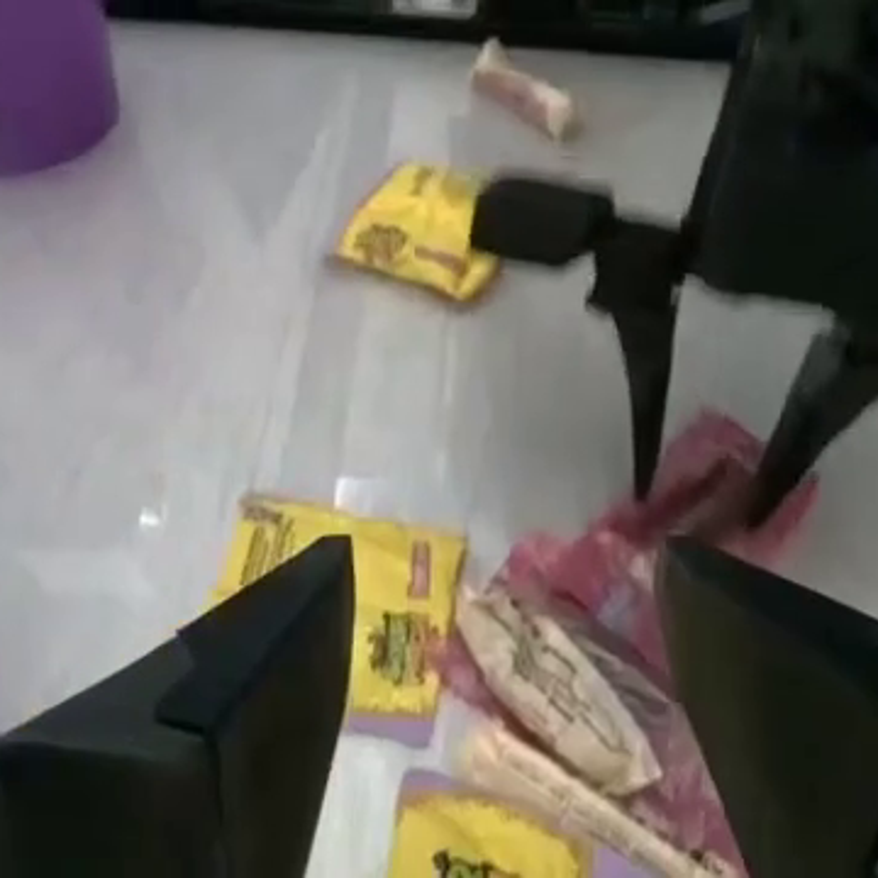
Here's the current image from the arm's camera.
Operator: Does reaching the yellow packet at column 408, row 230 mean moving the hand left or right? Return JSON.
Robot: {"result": "left"}
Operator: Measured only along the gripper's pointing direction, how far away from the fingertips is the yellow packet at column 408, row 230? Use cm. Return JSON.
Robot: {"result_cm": 27.7}
